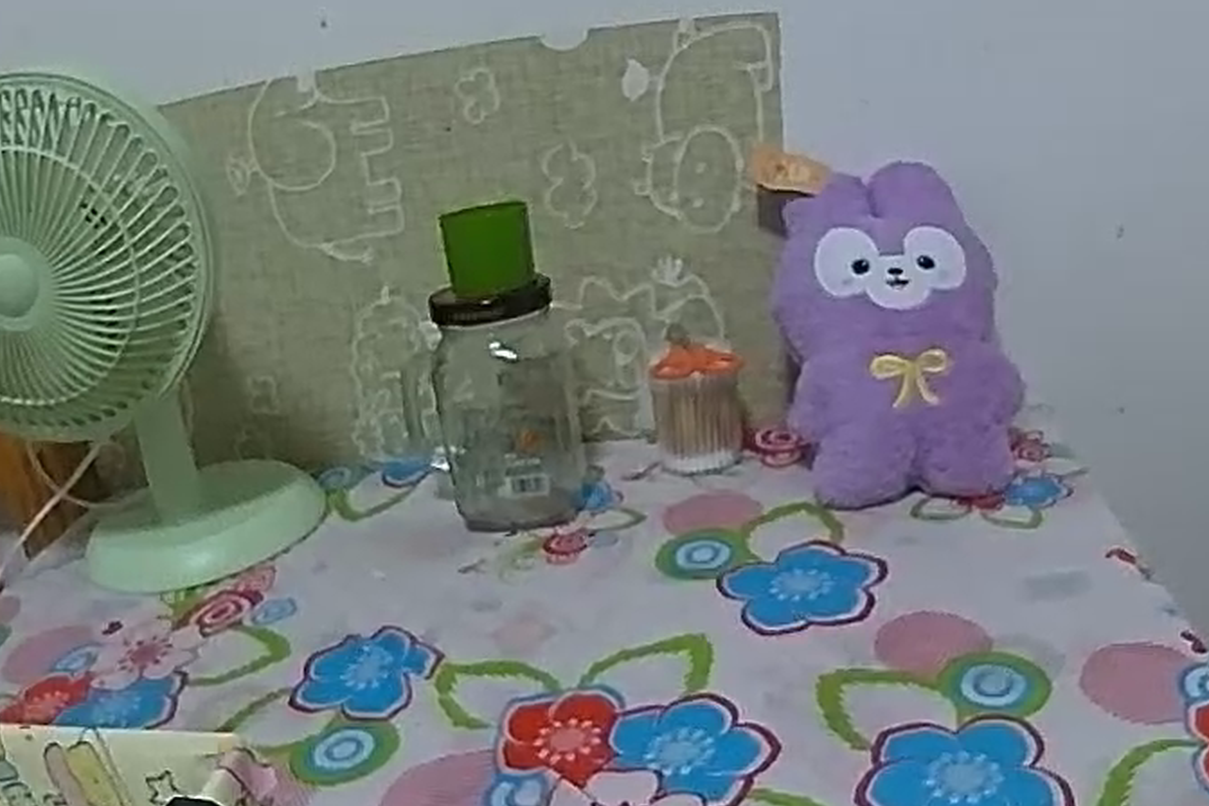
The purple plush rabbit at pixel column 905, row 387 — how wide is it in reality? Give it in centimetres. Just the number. 12.1
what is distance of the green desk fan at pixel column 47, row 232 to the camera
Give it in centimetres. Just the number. 49.2
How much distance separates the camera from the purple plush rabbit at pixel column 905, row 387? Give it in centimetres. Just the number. 61.5
